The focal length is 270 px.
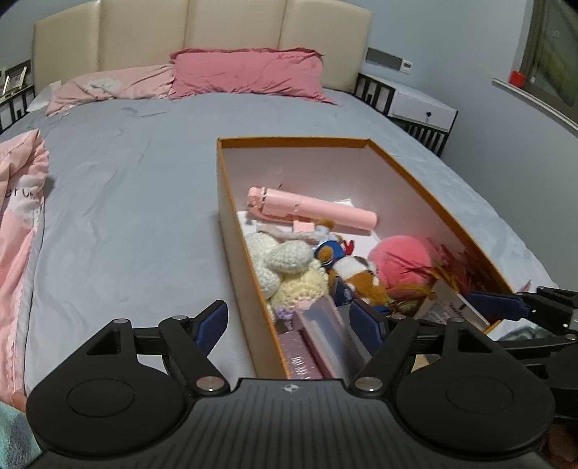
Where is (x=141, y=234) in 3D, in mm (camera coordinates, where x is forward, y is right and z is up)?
(327, -203, 9)

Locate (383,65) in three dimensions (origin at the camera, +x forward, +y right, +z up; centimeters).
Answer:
(131.2, 56.3, 106.8)

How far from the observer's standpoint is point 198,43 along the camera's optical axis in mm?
976

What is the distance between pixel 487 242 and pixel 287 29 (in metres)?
1.262

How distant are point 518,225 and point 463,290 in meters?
1.290

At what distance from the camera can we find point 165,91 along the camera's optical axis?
845 millimetres

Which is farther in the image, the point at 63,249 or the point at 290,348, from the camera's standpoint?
the point at 63,249

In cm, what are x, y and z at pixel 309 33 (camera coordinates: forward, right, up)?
(105.1, 9.1, 104.0)

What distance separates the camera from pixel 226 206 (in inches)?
9.76

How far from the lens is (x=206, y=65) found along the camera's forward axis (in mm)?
930

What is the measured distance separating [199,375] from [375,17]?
1.730 m

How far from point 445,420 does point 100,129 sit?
2.837ft

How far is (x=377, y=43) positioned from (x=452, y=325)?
1693 mm

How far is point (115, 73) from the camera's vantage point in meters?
0.862

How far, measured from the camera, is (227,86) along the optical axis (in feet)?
3.024

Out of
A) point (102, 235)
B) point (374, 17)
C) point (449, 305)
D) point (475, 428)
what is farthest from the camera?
point (374, 17)

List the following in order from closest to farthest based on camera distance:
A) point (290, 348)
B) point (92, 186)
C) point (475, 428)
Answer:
point (475, 428), point (290, 348), point (92, 186)

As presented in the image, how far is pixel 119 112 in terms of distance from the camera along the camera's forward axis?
68.7cm

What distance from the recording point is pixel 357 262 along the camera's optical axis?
0.813 feet

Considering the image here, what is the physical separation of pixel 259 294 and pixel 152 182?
1.213 feet

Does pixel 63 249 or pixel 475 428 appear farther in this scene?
pixel 63 249

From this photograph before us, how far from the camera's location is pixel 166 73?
2.956 feet

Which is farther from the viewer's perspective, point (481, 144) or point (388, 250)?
point (481, 144)
